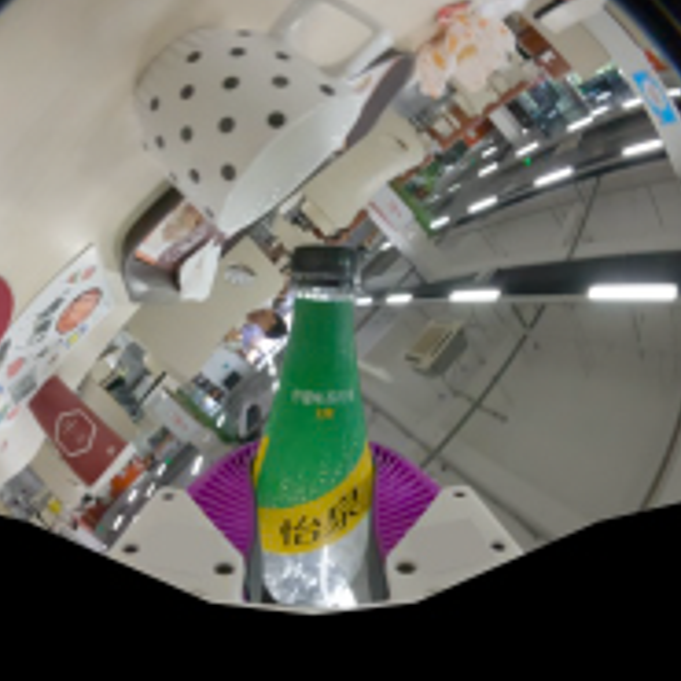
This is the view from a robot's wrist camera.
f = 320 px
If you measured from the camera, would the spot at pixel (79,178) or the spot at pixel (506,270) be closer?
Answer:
That would be the spot at pixel (79,178).
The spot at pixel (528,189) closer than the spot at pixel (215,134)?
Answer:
no
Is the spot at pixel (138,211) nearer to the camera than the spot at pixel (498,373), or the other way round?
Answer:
The spot at pixel (138,211) is nearer.
